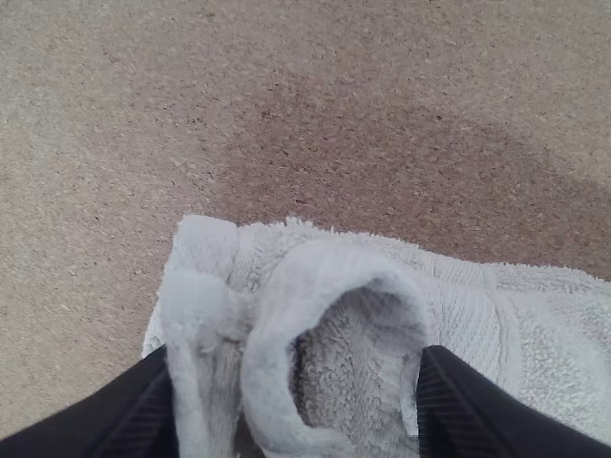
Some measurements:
Operator: Can you estimate how far the spot at x=262, y=49 is from the spot at x=288, y=52, in inches?
Robot: About 0.3 inches
Operator: In this picture, how far from the camera is the spot at x=149, y=181, in inches?
Robot: About 6.1 inches
Operator: How long would a straight line from the spot at x=397, y=237 to the spot at x=23, y=298 be, in inches?
Robot: About 5.0 inches
Operator: Distance of the spot at x=397, y=237 from the lens, in inches?
Robot: About 6.3 inches
Operator: Give the depth of the spot at x=288, y=52 relative to the camera. Give it in inches.
Robot: About 6.1 inches
